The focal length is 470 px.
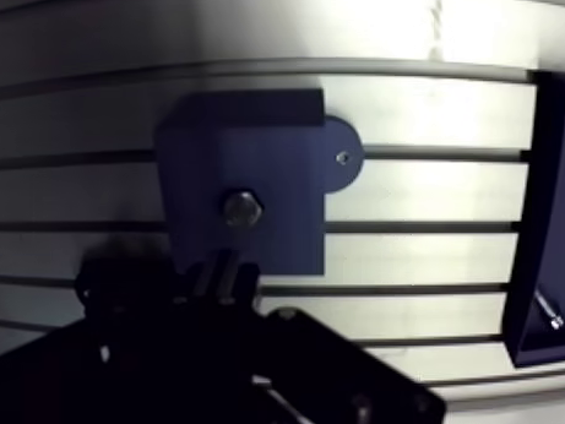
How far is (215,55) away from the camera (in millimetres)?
246

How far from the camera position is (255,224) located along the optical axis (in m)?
0.214

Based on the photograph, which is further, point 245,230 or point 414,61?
point 414,61

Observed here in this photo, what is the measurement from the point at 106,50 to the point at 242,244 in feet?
0.459

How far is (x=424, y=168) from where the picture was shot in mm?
268

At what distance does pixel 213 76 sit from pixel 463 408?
0.331 m

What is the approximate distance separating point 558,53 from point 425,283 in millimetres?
174

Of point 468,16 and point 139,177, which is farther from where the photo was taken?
point 139,177

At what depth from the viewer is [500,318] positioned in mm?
318

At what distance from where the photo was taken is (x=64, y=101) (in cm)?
26.3

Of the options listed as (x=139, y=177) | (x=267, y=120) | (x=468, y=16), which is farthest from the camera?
(x=139, y=177)

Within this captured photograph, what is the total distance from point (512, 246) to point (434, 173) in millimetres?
82

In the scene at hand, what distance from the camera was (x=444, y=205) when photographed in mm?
278

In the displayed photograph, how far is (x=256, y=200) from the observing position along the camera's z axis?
205mm

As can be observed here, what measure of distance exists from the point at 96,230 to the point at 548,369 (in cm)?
38.3

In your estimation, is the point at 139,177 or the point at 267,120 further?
the point at 139,177

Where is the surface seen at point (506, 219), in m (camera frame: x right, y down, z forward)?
(0.144, 0.005, 0.278)

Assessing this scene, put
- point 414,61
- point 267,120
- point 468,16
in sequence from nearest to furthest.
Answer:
point 267,120 → point 468,16 → point 414,61

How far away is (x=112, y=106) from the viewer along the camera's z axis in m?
0.264

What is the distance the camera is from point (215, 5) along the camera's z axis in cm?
23.3

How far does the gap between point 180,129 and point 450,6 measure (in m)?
0.154

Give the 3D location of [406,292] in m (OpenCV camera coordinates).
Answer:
(0.086, 0.056, 0.316)

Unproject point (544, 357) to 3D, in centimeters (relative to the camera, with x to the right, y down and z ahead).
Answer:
(19.4, 10.8, 29.7)
